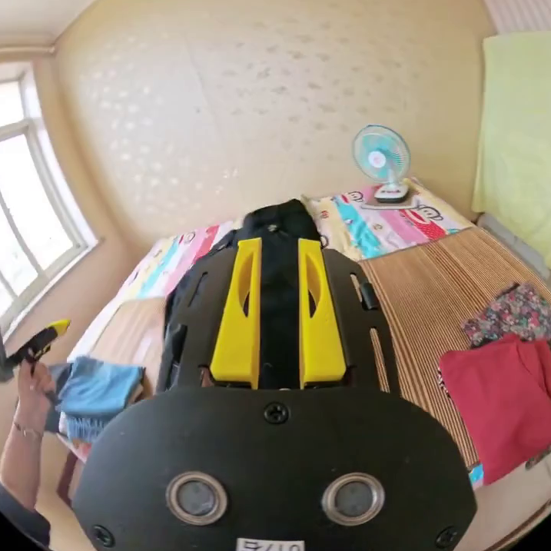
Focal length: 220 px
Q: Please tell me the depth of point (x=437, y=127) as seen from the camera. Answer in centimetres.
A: 100.2 centimeters
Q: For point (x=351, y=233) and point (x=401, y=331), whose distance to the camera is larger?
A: point (x=351, y=233)
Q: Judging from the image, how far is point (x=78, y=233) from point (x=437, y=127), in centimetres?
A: 295.1 centimeters
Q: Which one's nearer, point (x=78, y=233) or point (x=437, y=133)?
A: point (x=437, y=133)
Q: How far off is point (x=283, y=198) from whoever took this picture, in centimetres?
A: 146.3 centimeters
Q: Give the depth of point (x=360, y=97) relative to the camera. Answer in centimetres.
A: 98.8 centimeters
